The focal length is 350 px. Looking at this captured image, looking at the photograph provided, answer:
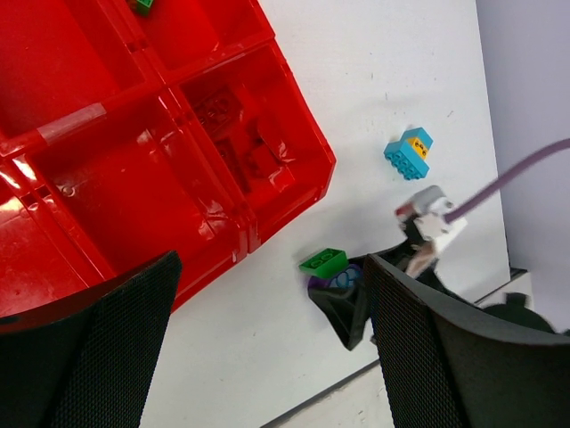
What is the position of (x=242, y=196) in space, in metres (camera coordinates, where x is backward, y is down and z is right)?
(-0.311, -0.017, -0.037)

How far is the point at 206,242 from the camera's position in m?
0.37

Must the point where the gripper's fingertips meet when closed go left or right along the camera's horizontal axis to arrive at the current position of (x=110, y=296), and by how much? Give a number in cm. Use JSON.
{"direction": "left", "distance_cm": 4.1}

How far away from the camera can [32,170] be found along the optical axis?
234 millimetres

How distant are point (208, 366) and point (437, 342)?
347mm

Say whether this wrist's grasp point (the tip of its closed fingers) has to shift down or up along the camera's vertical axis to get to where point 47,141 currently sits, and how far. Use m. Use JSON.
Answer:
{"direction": "up", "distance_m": 0.068}

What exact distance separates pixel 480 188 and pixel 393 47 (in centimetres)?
30.1

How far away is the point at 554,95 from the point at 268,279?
581 millimetres

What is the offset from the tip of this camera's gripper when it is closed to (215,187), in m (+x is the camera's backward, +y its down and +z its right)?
(-0.152, -0.042, -0.053)

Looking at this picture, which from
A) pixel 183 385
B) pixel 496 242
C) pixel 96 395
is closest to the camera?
pixel 96 395

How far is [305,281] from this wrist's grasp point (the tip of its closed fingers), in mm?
298

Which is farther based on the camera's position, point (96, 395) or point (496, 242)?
point (496, 242)

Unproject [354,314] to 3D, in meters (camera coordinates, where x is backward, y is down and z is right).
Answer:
(-0.330, 0.093, 0.067)

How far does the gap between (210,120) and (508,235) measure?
25.88 inches

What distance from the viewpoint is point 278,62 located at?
0.33m

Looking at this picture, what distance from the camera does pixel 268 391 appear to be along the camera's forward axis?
41.3 centimetres

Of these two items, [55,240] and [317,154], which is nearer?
[55,240]

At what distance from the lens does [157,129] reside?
0.32 m

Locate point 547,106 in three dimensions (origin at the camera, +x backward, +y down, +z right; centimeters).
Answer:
(-59.8, -19.0, 45.7)

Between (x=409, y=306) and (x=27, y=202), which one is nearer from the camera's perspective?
(x=409, y=306)

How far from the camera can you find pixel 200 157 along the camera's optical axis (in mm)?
294

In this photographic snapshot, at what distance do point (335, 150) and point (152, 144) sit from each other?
231 mm

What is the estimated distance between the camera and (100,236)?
1.053 ft

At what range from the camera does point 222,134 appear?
373mm

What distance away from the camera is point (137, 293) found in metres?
0.11

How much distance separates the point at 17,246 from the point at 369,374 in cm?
44.4

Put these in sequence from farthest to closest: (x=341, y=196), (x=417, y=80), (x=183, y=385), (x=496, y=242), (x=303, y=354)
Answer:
(x=496, y=242)
(x=417, y=80)
(x=341, y=196)
(x=303, y=354)
(x=183, y=385)
